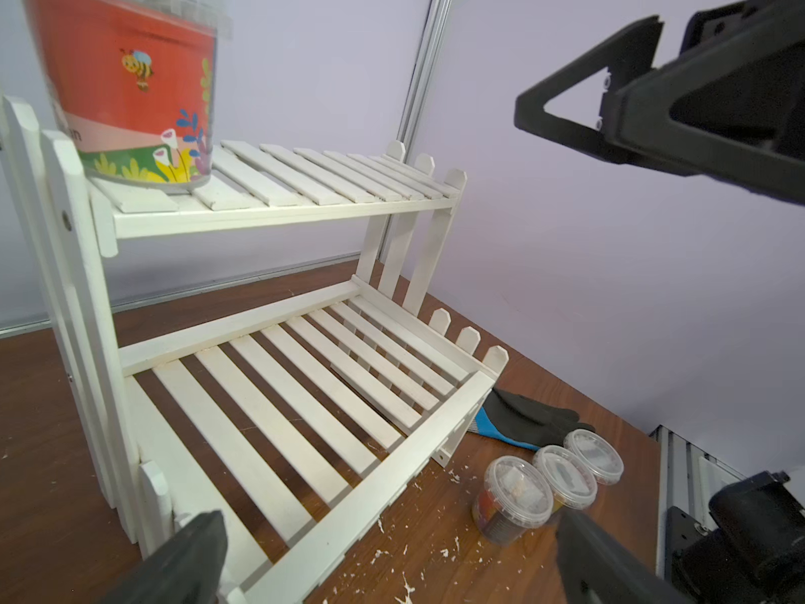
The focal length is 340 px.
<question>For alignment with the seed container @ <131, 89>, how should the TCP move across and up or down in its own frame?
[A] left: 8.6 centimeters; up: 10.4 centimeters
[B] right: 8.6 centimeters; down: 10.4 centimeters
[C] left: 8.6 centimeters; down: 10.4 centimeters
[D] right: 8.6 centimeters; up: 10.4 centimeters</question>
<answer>[A] left: 8.6 centimeters; up: 10.4 centimeters</answer>
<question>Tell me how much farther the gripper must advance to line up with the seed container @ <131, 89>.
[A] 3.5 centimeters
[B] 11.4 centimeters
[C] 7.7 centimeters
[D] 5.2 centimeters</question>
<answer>[C] 7.7 centimeters</answer>
